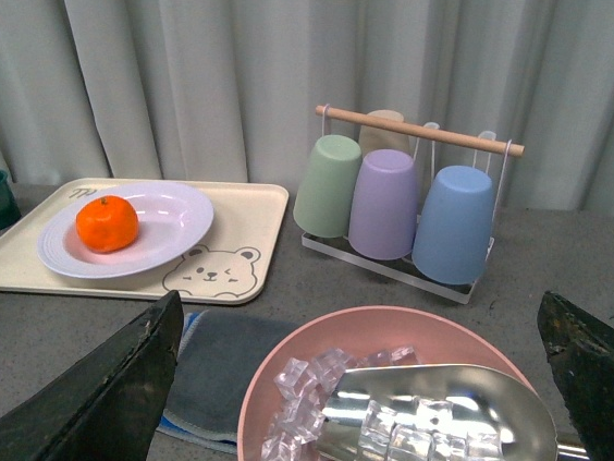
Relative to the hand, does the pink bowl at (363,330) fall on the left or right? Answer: Right, as far as I can tell.
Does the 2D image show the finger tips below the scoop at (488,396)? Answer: No.
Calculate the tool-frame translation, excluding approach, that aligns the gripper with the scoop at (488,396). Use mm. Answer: Move 105 mm right and 182 mm down.
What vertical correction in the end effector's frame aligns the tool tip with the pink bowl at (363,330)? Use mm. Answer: Move 202 mm down.
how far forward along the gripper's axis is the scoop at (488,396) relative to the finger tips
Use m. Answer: About 0.108 m along the axis.
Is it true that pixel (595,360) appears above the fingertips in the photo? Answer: No.
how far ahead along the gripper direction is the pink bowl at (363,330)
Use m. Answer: Close to 0.184 m.
